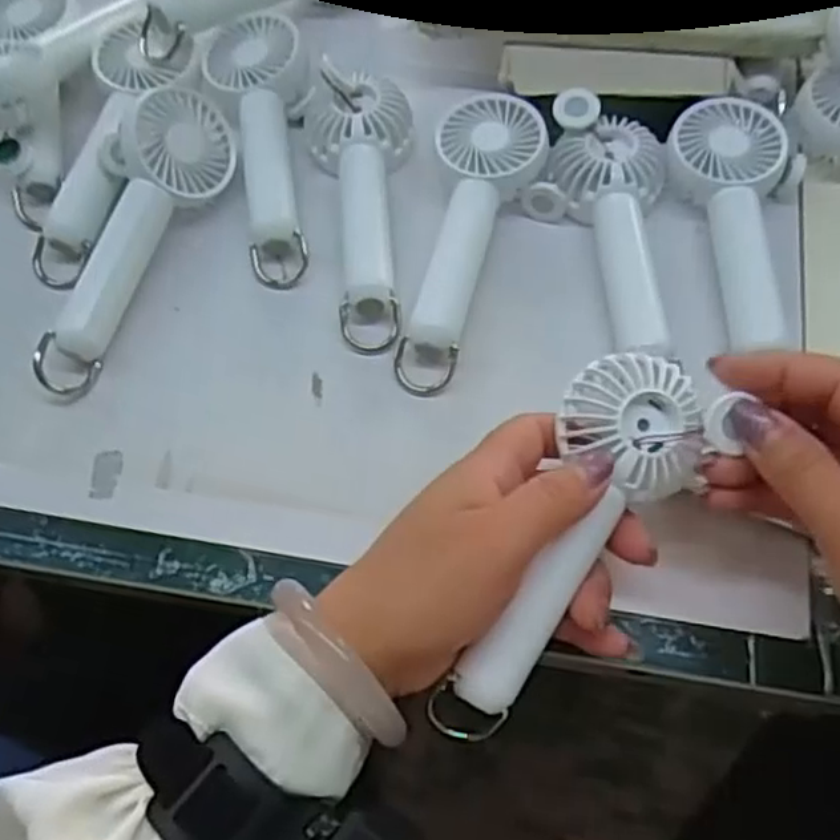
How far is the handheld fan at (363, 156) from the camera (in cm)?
43.9
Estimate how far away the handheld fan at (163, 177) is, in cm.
42.8
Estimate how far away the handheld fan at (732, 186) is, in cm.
43.2
